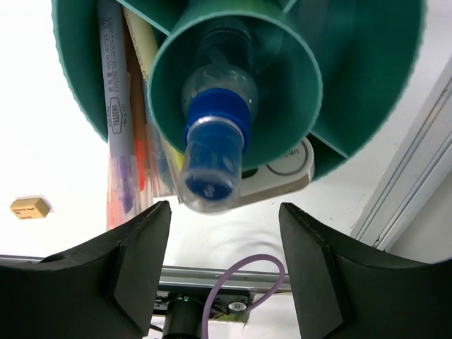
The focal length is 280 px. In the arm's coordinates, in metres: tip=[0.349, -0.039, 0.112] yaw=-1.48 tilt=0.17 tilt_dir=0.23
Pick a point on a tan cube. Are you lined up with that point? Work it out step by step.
Tan cube: at (33, 207)
Spot straight below the gripper: (227, 111)
Offset right in the picture ≈ -0.216 m
Offset up in the picture ≈ -0.113 m
Picture right, in the arm's axes = (cos(yaw), sin(yaw)) = (cos(-1.48), sin(-1.48)) = (0.091, -0.996)
Picture up, in the arm's axes = (-sin(yaw), cos(yaw)) = (0.996, 0.091)
Move = offset right × picture right + offset up × picture up = -0.216 × (0.091, -0.996) + (-0.113) × (0.996, 0.091) = (-0.132, 0.205) m
New position = tip + move = (0.349, -0.039) + (-0.132, 0.205) = (0.217, 0.166) m
Length of the move = √((-0.132)² + 0.205²) = 0.244 m
Lined up (within 0.02 m)? 0.244 ≥ 0.02, so no
